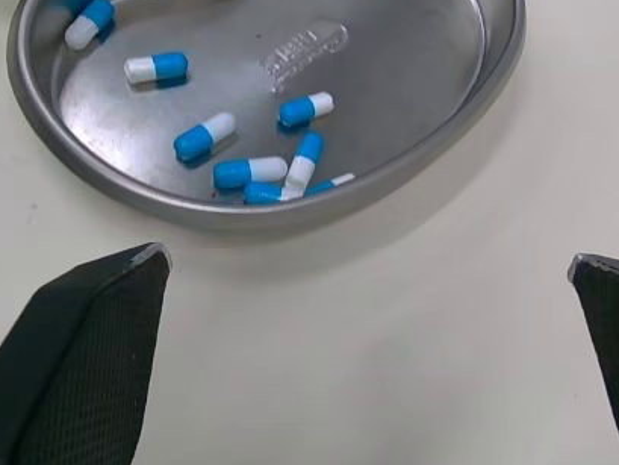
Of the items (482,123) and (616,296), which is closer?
(616,296)

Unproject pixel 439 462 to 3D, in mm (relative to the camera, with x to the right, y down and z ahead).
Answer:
(34, 60, 153)

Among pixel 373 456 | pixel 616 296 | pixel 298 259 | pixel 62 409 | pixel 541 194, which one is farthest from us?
pixel 541 194

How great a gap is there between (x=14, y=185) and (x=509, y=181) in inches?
6.08

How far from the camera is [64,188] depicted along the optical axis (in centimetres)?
17.1

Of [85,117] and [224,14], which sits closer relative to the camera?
[85,117]

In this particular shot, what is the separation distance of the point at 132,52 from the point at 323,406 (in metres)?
0.125

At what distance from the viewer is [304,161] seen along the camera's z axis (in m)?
0.181

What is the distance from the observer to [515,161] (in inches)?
8.00

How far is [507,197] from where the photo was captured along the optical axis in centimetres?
19.6

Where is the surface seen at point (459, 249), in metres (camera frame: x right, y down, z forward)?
(0.047, 0.005, 0.184)

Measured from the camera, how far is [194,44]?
7.76 inches

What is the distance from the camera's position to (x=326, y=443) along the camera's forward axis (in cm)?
15.3

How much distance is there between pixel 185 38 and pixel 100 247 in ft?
0.253

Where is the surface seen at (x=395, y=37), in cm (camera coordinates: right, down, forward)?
(3.2, -7.2, 21.5)

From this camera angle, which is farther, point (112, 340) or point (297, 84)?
point (297, 84)

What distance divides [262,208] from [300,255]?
0.082 ft

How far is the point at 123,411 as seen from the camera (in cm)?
7.9

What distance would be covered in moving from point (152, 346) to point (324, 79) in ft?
0.435

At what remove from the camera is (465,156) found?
7.90 inches

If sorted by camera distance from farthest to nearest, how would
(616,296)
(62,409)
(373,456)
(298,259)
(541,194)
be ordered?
(541,194) > (298,259) > (373,456) > (616,296) > (62,409)

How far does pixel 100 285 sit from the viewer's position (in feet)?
0.247
